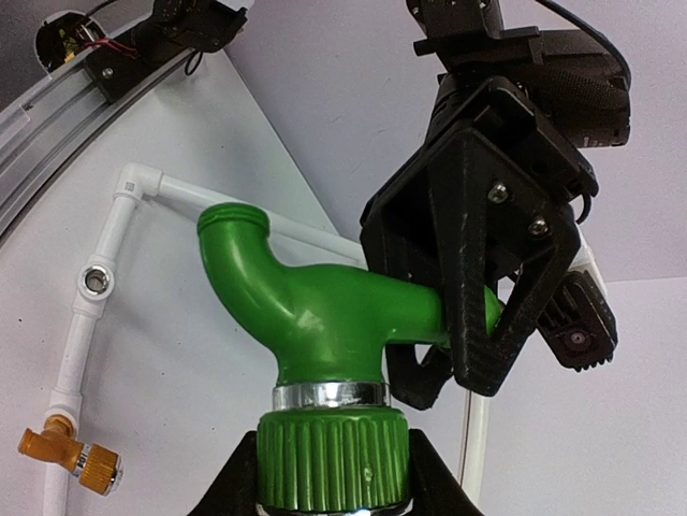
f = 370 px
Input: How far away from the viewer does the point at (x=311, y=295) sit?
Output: Approximately 8.7 centimetres.
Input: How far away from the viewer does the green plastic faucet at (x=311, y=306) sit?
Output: Approximately 8.5 centimetres.
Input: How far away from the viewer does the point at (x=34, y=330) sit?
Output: Approximately 28.1 centimetres.
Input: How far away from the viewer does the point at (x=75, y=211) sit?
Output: Approximately 33.1 centimetres.
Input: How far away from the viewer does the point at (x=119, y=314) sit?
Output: Approximately 37.3 centimetres.
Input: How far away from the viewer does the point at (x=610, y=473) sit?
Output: Approximately 47.7 centimetres.
